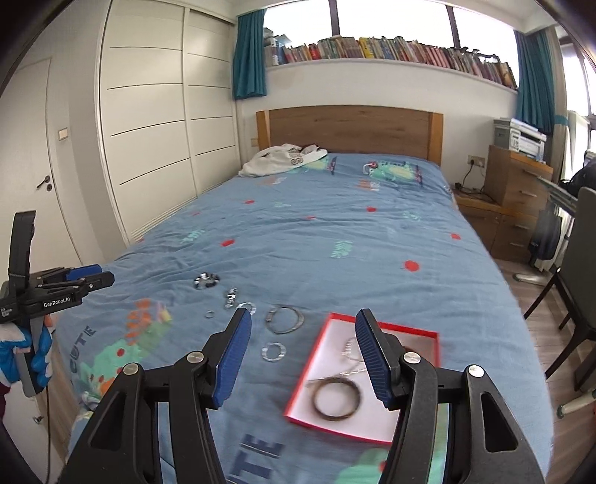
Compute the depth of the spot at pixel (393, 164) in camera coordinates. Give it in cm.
130.9
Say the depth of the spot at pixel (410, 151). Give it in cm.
151.4
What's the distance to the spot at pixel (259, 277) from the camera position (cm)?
54.5
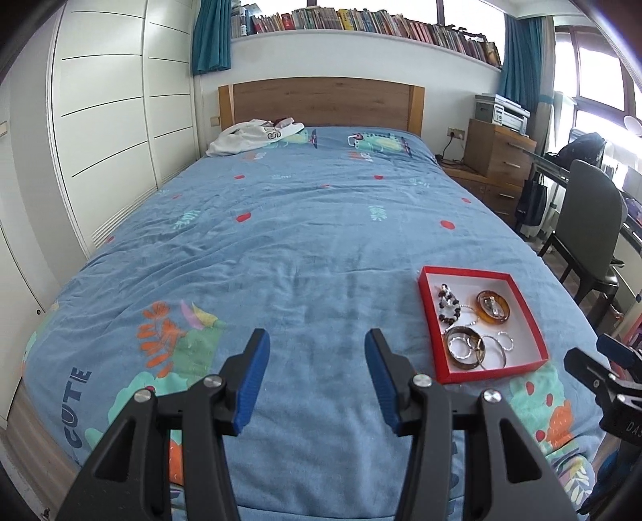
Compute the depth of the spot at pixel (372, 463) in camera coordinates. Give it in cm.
20.3
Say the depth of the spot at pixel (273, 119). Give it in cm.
158.7
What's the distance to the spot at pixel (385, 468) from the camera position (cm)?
19.8
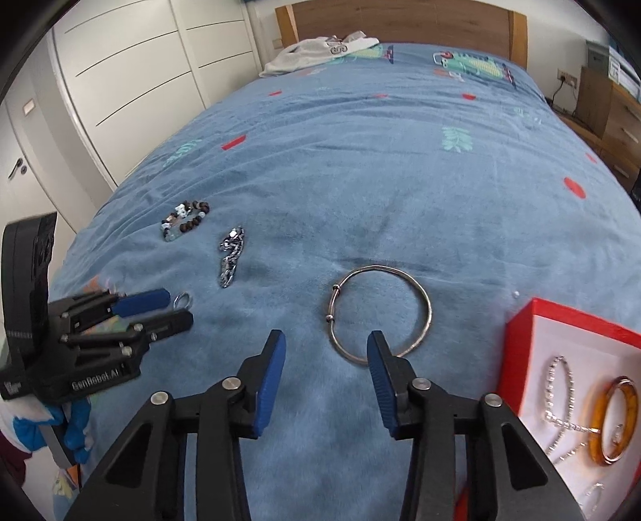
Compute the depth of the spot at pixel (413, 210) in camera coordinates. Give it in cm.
19.9
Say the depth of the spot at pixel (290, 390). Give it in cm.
13.6
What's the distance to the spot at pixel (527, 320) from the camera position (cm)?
10.1
